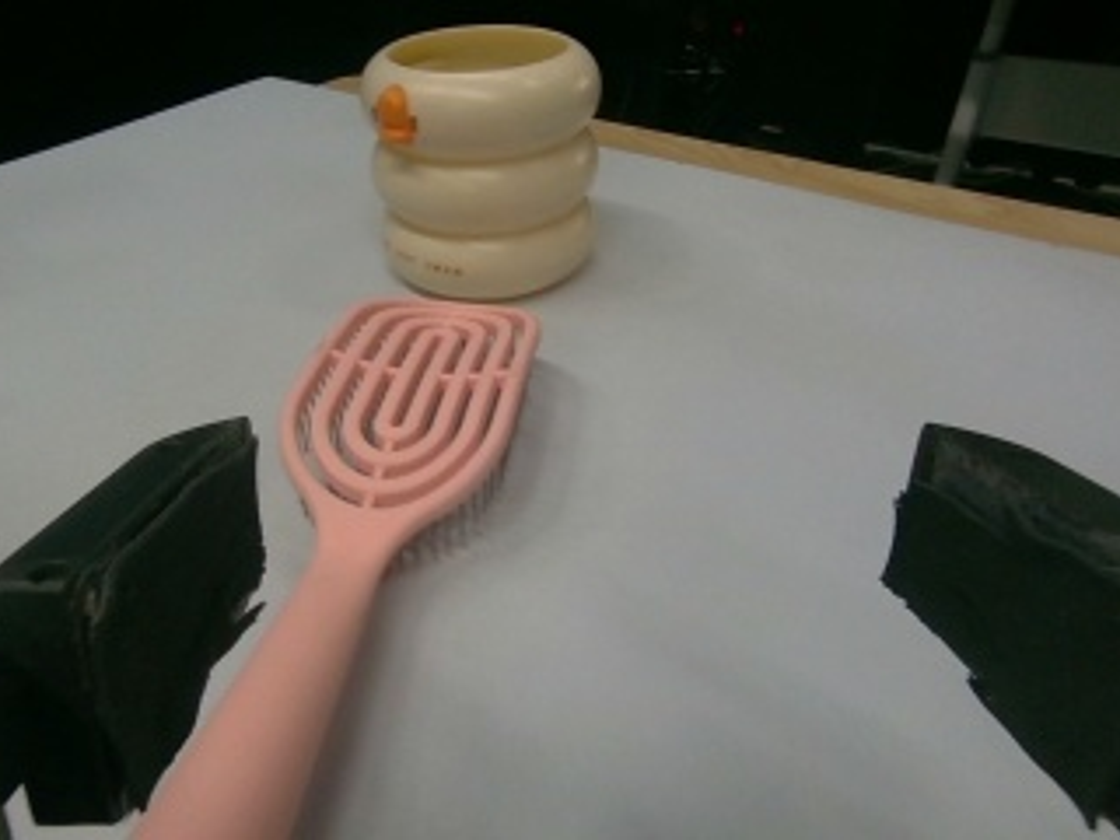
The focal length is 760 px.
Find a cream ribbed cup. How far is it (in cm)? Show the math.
Pixel: (484, 159)
Edges: (372, 162), (596, 162)
Size in pixels = 596 - 372 = 224 px
Physical size ≈ 9.7 cm
Depth = focal length × physical size / size in pixels = 760 × 9.7 / 224 = 32.9 cm
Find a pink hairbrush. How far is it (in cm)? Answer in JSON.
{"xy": [393, 442], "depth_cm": 23.0}
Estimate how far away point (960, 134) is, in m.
1.46
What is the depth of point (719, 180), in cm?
44.4
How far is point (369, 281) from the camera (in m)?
0.37
